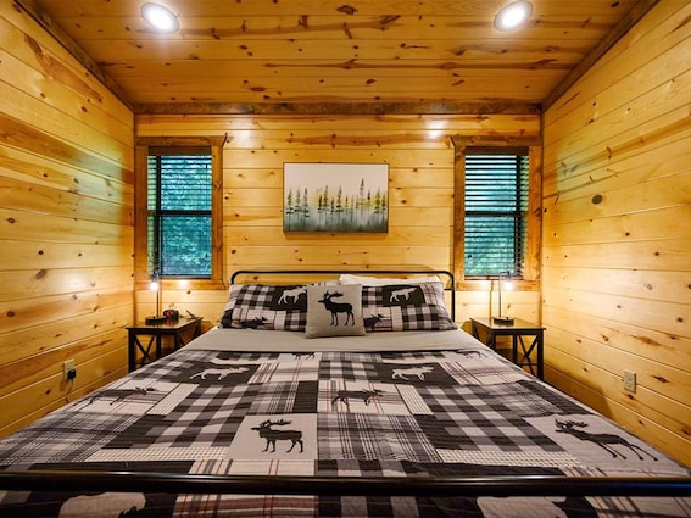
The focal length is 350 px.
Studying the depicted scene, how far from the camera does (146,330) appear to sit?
2421mm

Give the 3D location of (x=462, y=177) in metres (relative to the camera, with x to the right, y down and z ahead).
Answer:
(0.97, -0.68, 2.89)

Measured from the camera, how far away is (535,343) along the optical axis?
102 inches

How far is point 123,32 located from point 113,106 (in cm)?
63

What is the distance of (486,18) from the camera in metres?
2.12

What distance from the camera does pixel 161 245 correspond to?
2.88 metres

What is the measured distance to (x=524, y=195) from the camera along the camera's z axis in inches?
117

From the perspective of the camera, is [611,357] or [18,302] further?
[611,357]

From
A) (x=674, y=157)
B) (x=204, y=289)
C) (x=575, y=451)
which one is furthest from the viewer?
(x=204, y=289)

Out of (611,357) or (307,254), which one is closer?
(611,357)

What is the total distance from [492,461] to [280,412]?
60 centimetres

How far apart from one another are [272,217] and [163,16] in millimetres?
1451

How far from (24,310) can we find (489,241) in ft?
10.4

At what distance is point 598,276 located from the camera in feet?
7.46

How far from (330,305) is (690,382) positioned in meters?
1.81

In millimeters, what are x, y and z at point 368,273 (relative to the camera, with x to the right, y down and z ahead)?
(189, 120, 2854)

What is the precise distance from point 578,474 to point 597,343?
1893mm

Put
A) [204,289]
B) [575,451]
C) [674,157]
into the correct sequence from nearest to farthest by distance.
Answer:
[575,451] < [674,157] < [204,289]

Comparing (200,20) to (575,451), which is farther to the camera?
(200,20)

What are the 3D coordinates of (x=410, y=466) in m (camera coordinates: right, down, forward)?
(0.15, 0.47, 0.79)

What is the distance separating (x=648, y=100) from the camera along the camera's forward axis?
6.31 feet

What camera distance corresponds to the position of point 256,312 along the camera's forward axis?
7.43 ft

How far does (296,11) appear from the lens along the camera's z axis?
81.6 inches
